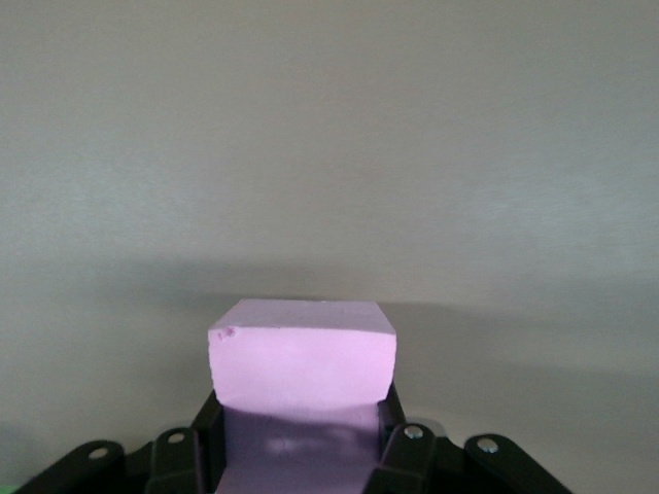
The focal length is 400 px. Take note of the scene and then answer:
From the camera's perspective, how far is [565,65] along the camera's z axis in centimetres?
24.2

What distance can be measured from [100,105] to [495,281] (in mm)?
290

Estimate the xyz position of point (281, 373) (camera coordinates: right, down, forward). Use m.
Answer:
(-0.017, 0.042, 0.133)

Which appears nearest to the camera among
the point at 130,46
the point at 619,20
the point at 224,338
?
the point at 224,338

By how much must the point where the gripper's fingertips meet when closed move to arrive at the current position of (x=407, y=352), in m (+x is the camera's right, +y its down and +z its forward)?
(0.058, 0.006, 0.088)

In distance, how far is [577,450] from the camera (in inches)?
9.48

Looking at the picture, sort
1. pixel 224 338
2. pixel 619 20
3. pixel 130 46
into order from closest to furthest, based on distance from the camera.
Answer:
pixel 224 338, pixel 619 20, pixel 130 46

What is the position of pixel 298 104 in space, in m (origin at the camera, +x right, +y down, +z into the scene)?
(-0.022, -0.094, 0.260)

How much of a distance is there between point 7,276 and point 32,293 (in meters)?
0.023

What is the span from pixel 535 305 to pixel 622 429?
9.0cm

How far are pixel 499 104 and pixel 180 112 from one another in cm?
20.8

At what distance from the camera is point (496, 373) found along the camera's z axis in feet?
0.806

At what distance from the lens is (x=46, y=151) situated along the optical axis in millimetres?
280

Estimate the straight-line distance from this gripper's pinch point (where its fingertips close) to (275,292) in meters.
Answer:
0.106

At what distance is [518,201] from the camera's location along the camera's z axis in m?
0.245

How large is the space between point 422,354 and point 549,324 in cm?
7.9

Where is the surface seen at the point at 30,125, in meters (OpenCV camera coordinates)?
(-0.215, -0.088, 0.281)

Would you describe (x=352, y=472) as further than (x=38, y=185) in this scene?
No

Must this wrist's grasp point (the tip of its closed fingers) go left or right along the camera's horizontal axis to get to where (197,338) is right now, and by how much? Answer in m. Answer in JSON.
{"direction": "left", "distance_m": 0.080}

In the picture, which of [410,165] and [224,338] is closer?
[224,338]

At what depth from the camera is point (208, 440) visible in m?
0.119

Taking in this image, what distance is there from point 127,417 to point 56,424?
55 millimetres

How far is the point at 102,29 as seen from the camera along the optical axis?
275 mm

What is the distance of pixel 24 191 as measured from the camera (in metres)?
0.282

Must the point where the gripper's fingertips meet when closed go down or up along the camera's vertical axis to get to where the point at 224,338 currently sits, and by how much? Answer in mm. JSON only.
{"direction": "up", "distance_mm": 30}

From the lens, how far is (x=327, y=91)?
0.258 meters

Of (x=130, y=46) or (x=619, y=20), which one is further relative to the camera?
(x=130, y=46)
